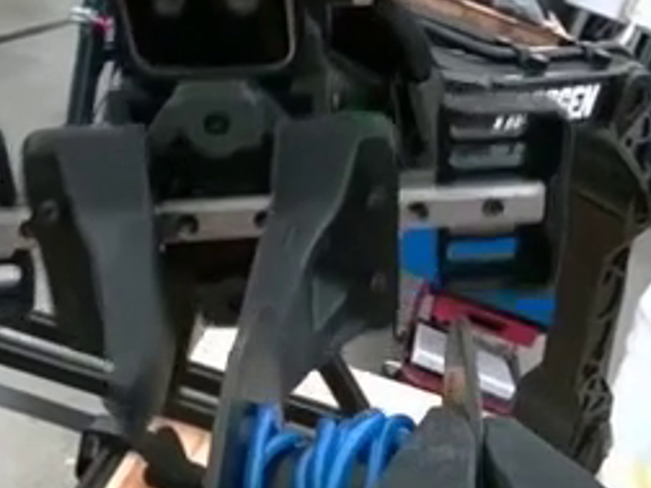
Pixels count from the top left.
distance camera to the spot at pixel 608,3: 179.8 inches.
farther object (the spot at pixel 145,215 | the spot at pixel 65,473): The spot at pixel 65,473.
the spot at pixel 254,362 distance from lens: 5.1 inches.
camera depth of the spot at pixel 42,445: 71.5 inches.
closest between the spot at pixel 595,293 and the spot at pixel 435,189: The spot at pixel 435,189.
